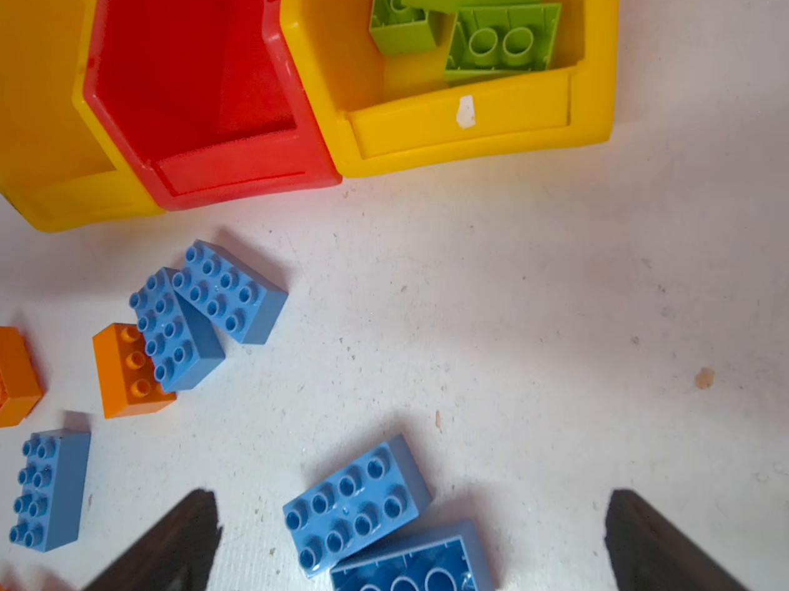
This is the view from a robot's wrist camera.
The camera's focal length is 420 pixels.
### If the green brick at [502, 40] were shoved straight toward the pronged orange lego at [132, 394], which way would it slide in the camera's view, right or left?
left

### Would telling the robot to swing its gripper rightward in the camera frame send it away from it or toward it, with respect to the green brick at [502, 40]?
toward it

